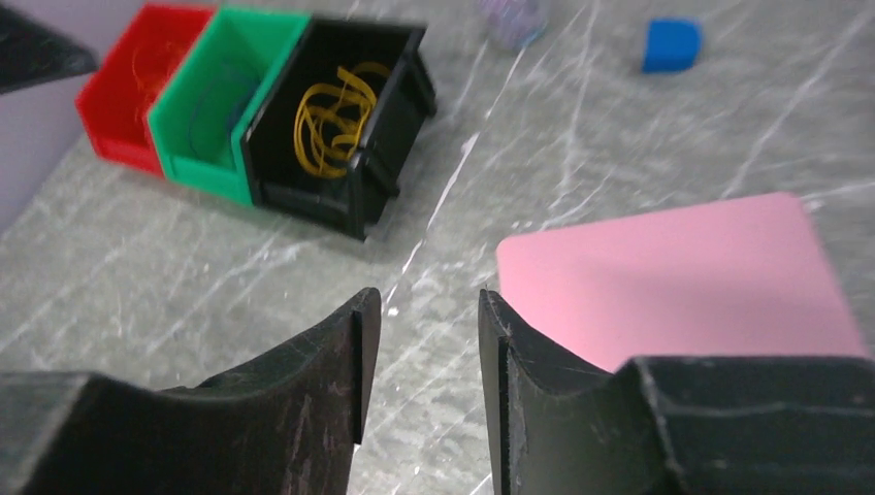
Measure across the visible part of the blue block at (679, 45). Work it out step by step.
Actual span ~ 4.2 cm
Edge pixels: (646, 45), (701, 45)
Span in the image = 701 - 646 = 55 px
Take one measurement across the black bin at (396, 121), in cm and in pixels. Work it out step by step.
Actual span ~ 12.8 cm
Edge pixels: (275, 85), (411, 147)
Span in the image = sqrt((411 - 275)**2 + (147 - 85)**2) = 149 px
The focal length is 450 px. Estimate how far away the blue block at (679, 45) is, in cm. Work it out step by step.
Depth = focal length * actual span / span in the image = 450 * 4.2 / 55 = 34.4 cm
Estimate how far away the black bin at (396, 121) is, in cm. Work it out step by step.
Depth = focal length * actual span / span in the image = 450 * 12.8 / 149 = 38.7 cm
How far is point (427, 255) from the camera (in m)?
0.376
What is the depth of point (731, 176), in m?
0.334
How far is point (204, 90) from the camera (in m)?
0.447
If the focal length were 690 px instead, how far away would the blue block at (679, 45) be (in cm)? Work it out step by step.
Depth = focal length * actual span / span in the image = 690 * 4.2 / 55 = 52.7 cm
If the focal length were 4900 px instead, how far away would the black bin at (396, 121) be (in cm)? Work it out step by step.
Depth = focal length * actual span / span in the image = 4900 * 12.8 / 149 = 420.9 cm
